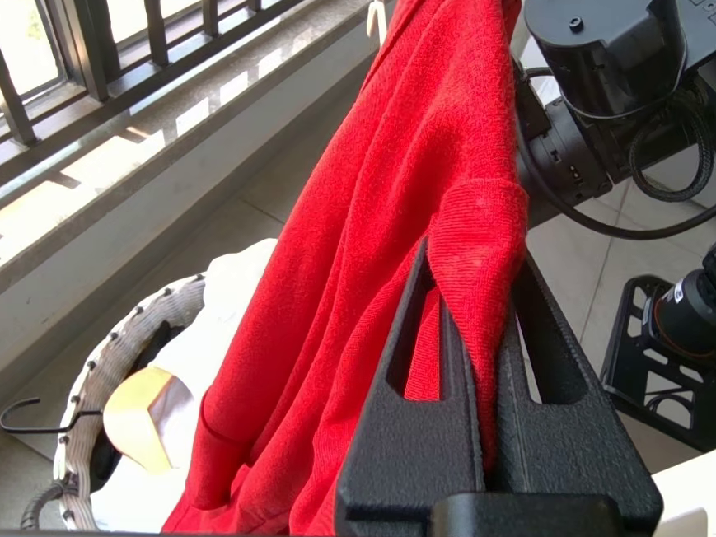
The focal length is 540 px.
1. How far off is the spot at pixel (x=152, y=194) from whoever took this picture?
Roughly 99.0 cm from the viewpoint.
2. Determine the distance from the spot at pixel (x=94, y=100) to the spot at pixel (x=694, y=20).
roughly 86.9 cm
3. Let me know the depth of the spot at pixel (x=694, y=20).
Approximately 25.3 cm.
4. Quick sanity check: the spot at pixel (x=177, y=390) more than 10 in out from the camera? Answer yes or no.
Yes
